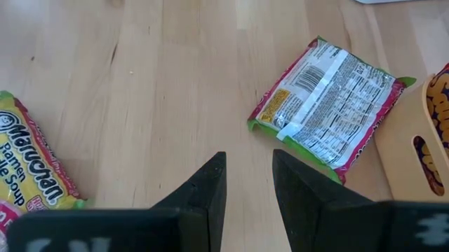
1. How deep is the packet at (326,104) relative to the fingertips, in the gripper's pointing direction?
11.8 cm
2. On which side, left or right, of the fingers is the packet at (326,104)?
Right
